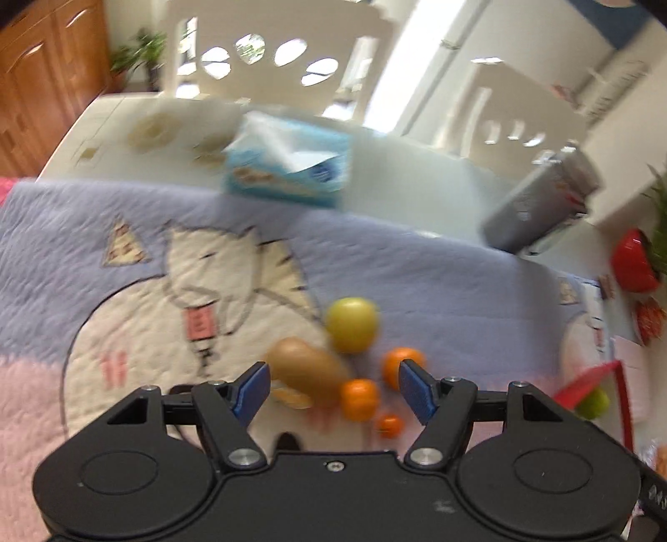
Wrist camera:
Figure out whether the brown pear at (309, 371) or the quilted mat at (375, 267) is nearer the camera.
The brown pear.
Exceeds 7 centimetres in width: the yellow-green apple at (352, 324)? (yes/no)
No.
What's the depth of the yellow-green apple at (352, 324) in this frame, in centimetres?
25.1 centimetres.
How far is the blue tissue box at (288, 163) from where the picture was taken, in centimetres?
27.3 centimetres.
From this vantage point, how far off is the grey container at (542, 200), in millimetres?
305 millimetres.
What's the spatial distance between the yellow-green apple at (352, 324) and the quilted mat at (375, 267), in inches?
3.3 inches.
